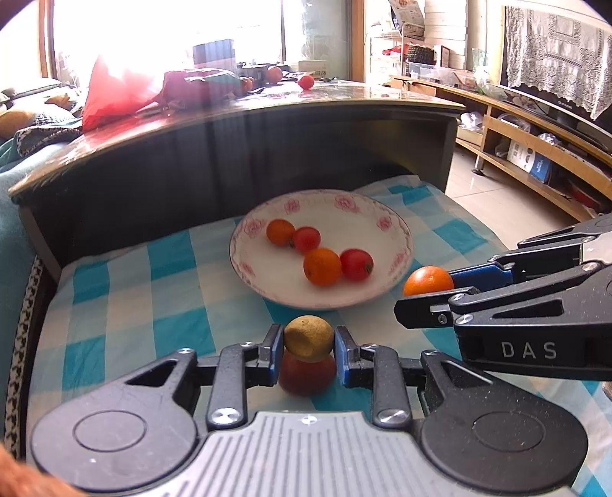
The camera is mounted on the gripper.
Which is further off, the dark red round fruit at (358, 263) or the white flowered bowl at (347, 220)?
white flowered bowl
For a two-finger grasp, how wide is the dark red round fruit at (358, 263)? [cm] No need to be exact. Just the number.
3
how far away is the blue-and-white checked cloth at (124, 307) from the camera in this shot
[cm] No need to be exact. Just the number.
25
